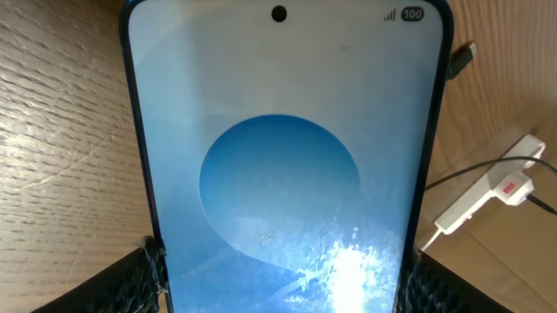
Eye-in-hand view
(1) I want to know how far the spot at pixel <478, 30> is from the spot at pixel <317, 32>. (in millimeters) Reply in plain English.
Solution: Straight-line distance, the spot at pixel <478, 30> to the spot at pixel <317, 32>: 195 mm.
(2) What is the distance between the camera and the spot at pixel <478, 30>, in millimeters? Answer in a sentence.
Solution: The distance between the lens and the spot at pixel <478, 30> is 202 mm.
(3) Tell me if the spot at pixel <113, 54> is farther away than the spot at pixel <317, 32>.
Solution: Yes.
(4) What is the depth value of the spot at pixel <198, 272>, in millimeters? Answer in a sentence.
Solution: In this image, the depth of the spot at pixel <198, 272> is roughly 95 mm.
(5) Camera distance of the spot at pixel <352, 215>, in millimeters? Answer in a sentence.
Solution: The estimated depth of the spot at pixel <352, 215> from the camera is 84 mm.
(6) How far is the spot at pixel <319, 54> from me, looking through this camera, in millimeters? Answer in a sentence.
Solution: Looking through the camera, the spot at pixel <319, 54> is about 71 mm away.
